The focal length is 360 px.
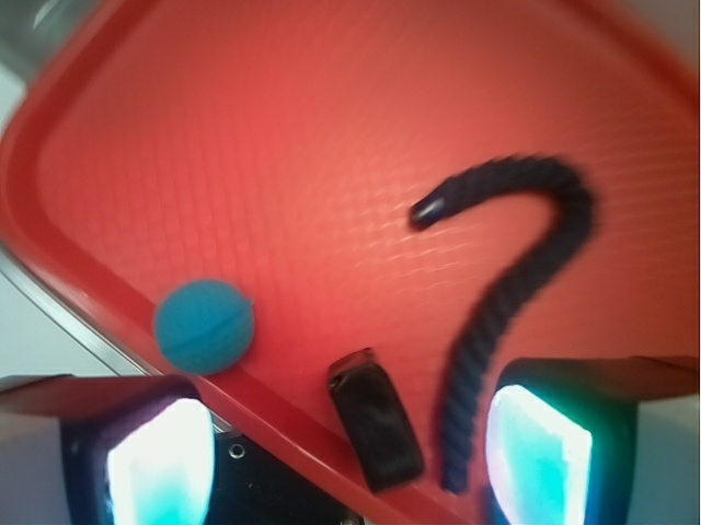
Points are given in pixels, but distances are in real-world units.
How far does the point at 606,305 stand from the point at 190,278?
0.695 ft

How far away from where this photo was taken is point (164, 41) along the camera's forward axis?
190 millimetres

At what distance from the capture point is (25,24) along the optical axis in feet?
0.630

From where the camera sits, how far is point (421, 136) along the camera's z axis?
0.185 metres

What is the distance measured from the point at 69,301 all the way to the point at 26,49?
0.160 metres

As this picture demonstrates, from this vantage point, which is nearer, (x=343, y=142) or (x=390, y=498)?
(x=390, y=498)

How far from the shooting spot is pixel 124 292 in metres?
0.175

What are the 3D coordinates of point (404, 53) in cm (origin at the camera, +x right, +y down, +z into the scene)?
(3.9, -11.6, 19.0)

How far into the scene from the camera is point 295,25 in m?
0.191

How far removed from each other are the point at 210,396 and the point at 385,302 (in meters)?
0.092

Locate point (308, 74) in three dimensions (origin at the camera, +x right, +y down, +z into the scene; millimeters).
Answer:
(-13, -102, 188)

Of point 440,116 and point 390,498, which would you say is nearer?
point 390,498

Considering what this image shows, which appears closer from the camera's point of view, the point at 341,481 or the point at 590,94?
the point at 341,481

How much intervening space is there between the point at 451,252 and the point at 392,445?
9.5 centimetres

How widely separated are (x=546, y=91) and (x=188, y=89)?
0.193m

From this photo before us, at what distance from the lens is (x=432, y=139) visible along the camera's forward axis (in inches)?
7.28

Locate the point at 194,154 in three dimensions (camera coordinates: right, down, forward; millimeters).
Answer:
(-72, -59, 185)

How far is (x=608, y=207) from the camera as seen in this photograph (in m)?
0.181

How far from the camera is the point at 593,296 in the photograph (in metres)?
0.177

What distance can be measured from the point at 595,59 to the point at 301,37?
0.168m

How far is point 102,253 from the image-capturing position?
18.1cm
